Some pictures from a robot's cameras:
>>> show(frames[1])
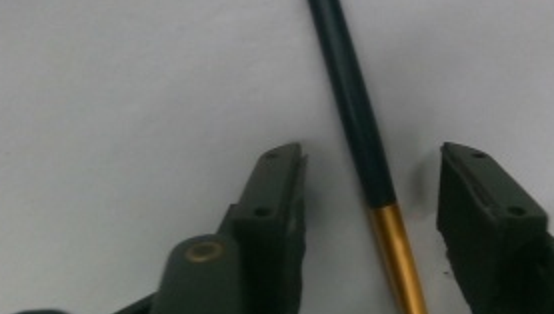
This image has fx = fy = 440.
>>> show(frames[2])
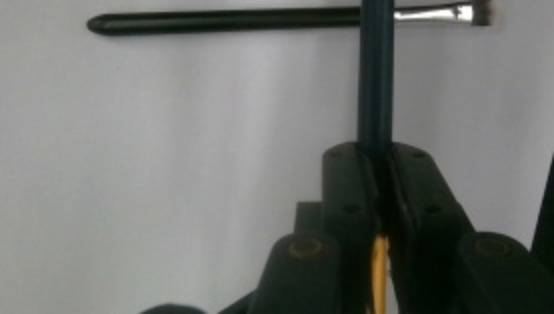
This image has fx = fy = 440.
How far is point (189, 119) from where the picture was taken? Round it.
0.16 metres
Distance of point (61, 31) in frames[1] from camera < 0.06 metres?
No
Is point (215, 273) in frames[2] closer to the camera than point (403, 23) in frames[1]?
No
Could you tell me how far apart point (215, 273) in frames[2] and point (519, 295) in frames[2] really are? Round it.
0.13 metres
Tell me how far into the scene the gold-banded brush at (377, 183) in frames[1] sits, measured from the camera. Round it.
0.11 metres
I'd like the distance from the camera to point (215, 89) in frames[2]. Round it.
0.16 metres
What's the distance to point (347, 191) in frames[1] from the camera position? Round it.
0.11 metres
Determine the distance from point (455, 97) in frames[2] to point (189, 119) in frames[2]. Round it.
0.11 metres
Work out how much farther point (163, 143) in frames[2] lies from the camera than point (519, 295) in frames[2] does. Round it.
0.11 metres
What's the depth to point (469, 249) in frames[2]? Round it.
0.06 metres
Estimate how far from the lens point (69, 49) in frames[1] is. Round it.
0.10 metres
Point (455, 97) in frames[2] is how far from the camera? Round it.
0.17 metres
